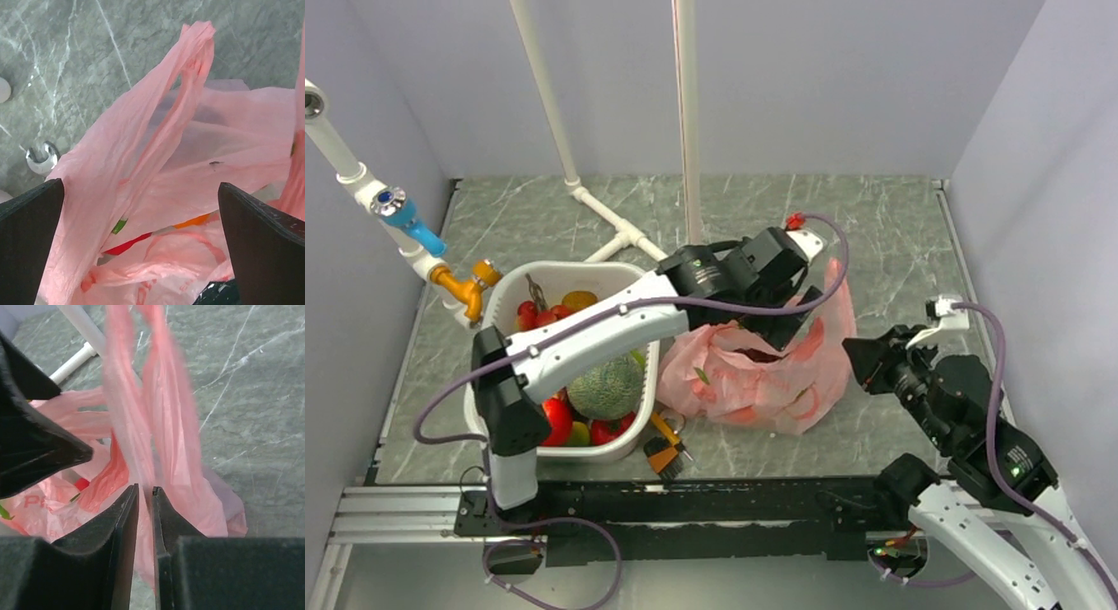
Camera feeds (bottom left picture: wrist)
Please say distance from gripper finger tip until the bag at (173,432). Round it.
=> 0.04 metres
